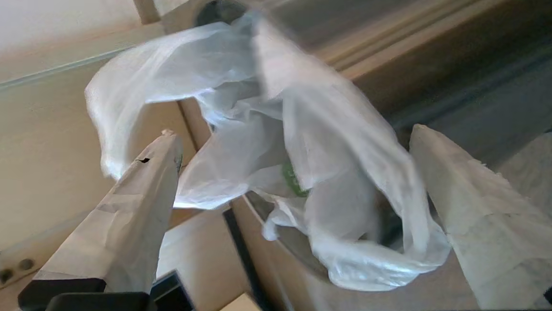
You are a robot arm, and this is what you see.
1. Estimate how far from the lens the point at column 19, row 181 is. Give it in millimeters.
I'd estimate 1214mm.
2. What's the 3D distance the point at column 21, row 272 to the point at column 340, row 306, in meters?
I get 1.303m.
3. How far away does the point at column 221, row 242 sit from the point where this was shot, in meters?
1.656m, roughly.
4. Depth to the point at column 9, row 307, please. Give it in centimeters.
Roughly 108.5cm.
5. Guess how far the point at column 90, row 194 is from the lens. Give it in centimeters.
139.7cm from the camera.
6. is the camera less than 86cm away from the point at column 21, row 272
no
